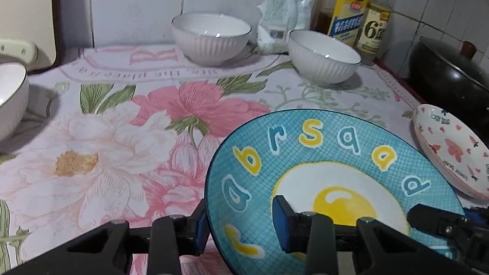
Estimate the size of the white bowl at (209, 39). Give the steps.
Physical span ~ 10.1 cm
Edges: (174, 39), (248, 39)
Span in pixels = 248 - 174 = 74 px
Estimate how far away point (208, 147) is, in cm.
25.9
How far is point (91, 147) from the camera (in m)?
0.231
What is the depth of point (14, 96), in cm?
18.6
